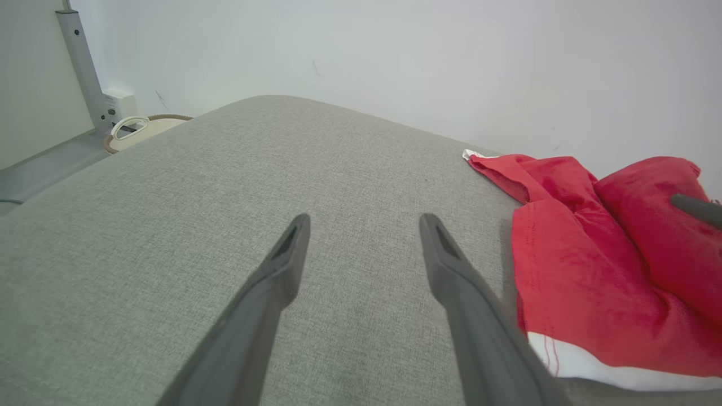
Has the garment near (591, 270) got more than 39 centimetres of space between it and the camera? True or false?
false

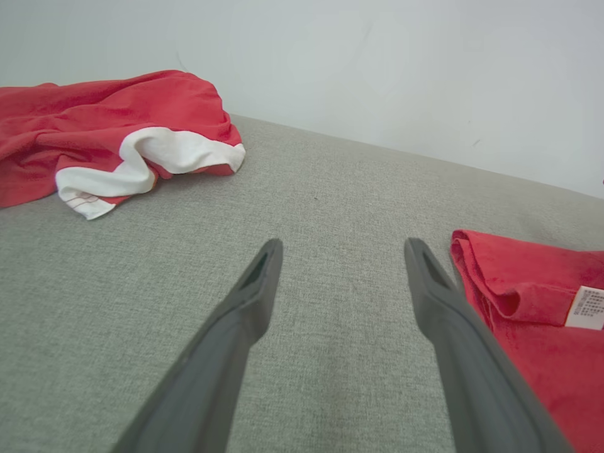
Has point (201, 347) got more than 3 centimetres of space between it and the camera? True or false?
true

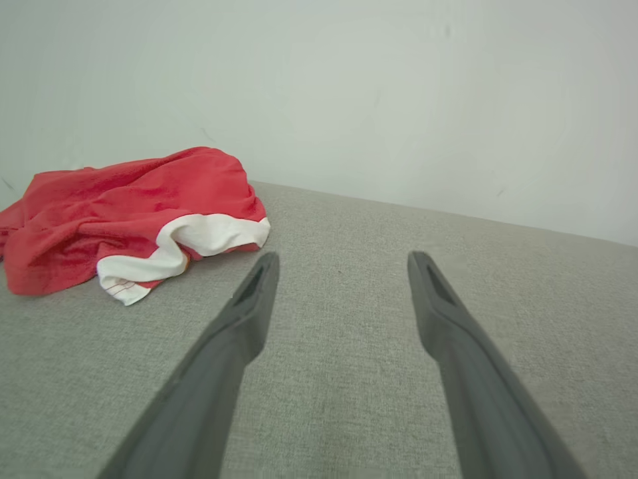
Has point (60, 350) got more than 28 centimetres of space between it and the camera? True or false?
false

